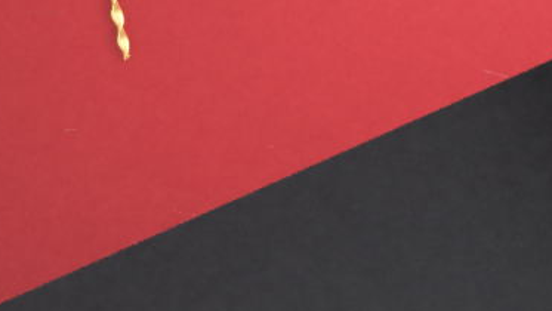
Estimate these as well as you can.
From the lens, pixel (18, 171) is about four hundred sixty-six millimetres away.
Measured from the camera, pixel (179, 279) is nine hundred twenty-six millimetres away.
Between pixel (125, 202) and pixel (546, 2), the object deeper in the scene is pixel (125, 202).
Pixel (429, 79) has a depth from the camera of four hundred twenty-two millimetres.
